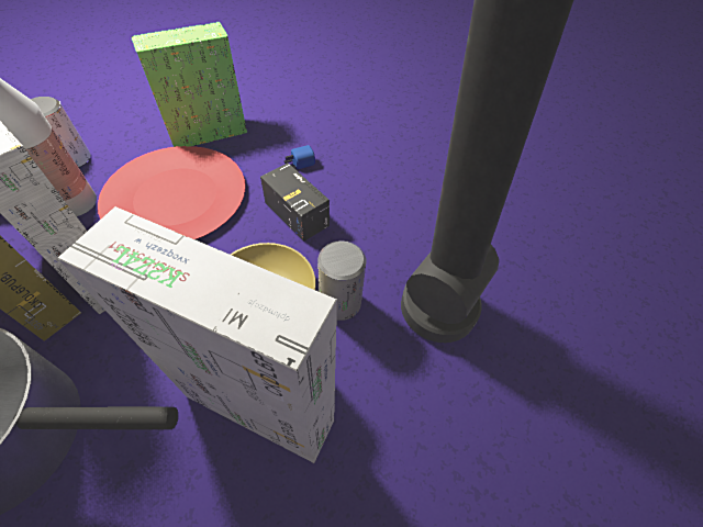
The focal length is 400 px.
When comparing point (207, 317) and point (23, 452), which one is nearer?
point (207, 317)

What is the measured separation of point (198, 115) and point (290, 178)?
267 millimetres

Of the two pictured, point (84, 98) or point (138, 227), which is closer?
point (138, 227)

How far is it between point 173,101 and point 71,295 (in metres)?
0.40

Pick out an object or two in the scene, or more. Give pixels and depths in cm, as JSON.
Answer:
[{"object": "box", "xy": [218, 326], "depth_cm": 26.2}, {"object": "plate", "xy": [177, 189], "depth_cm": 77.0}, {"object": "charger", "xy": [301, 157], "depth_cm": 79.8}]

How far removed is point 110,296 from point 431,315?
15.91 inches

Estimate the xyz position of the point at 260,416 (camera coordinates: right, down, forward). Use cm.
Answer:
(-9.5, 16.0, 41.9)

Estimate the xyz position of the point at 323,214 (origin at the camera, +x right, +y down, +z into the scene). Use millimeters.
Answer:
(-49, -85, 699)

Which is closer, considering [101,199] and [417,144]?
[101,199]

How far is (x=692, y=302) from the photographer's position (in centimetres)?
67.3

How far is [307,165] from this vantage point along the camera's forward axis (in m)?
0.81

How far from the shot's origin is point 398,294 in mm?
657

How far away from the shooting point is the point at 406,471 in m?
0.51

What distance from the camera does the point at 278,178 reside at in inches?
27.81

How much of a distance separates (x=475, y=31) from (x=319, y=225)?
0.44 m

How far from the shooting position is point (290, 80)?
1.01m

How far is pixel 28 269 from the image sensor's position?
0.51 metres

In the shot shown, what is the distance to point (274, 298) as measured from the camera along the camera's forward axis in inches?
10.89
